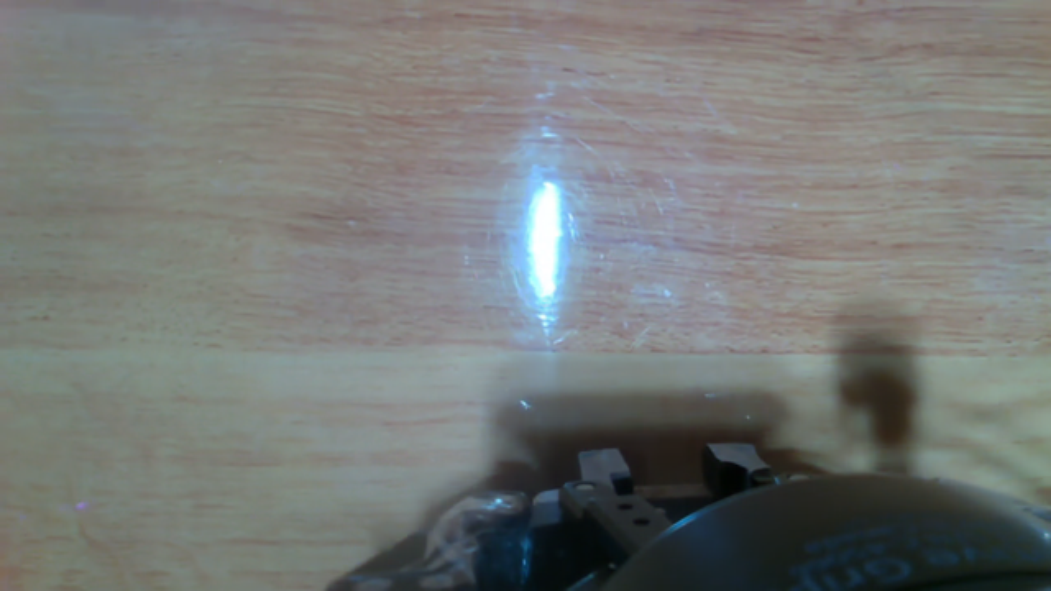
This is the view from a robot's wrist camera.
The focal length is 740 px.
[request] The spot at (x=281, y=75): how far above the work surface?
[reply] 0.000 m
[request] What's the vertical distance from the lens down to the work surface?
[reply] 0.246 m
